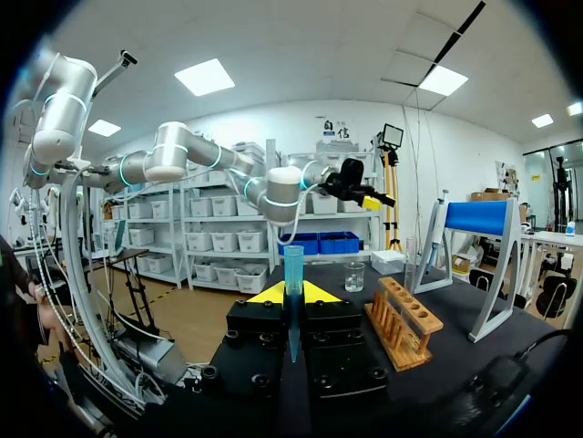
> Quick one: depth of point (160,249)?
2.17 metres
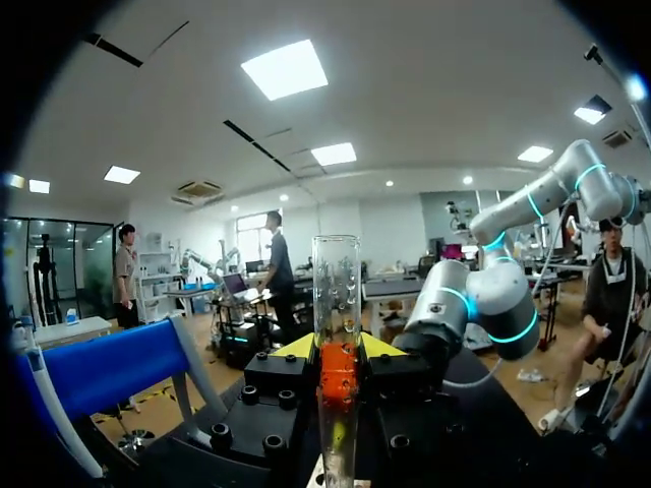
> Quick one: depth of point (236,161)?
2.79 metres
